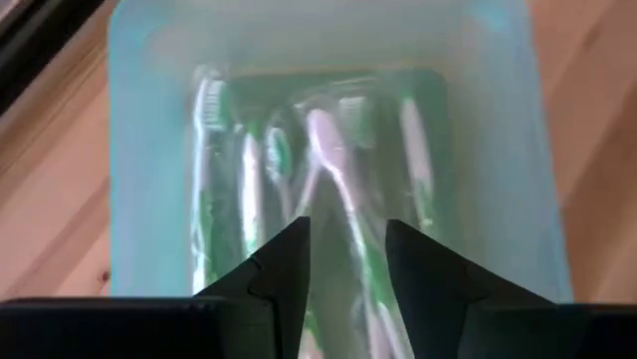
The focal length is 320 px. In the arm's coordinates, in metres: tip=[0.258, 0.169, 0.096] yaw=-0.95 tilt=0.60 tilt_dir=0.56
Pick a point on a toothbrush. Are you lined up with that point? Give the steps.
Toothbrush: at (374, 269)
Going straight down, the gripper lands at: (334, 248)
Offset right in the picture ≈ 0.021 m
Offset up in the picture ≈ -0.012 m
Picture right, in the arm's axes = (cos(yaw), sin(yaw)) = (cos(-0.95), sin(-0.95)) = (0.582, -0.813)
Picture up, in the arm's axes = (-sin(yaw), cos(yaw)) = (0.813, 0.582)
Move = offset right · picture right + offset up · picture up = 0.021 · (0.582, -0.813) + (-0.012) · (0.813, 0.582) = (0.002, -0.024) m
Goal = tip + move = (0.258, 0.169) + (0.002, -0.024) = (0.260, 0.145) m
Distance to move = √(0.002² + (-0.024)²) = 0.024 m
Lined up (within 0.02 m)? 0.024 ≥ 0.02, so no
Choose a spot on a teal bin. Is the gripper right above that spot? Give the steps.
Teal bin: at (463, 38)
Going straight down, the gripper lands at: (334, 248)
Offset right in the picture ≈ 0.089 m
Offset up in the picture ≈ 0.138 m
Picture right, in the arm's axes = (cos(yaw), sin(yaw)) = (cos(-0.95), sin(-0.95)) = (0.582, -0.813)
Picture up, in the arm's axes = (-sin(yaw), cos(yaw)) = (0.813, 0.582)
Move = offset right · picture right + offset up · picture up = 0.089 · (0.582, -0.813) + 0.138 · (0.813, 0.582) = (0.164, 0.008) m
Goal = tip + move = (0.258, 0.169) + (0.164, 0.008) = (0.422, 0.177) m
Distance to move = √(0.164² + 0.008²) = 0.164 m
Lined up (within 0.02 m)? 0.164 ≥ 0.02, so no
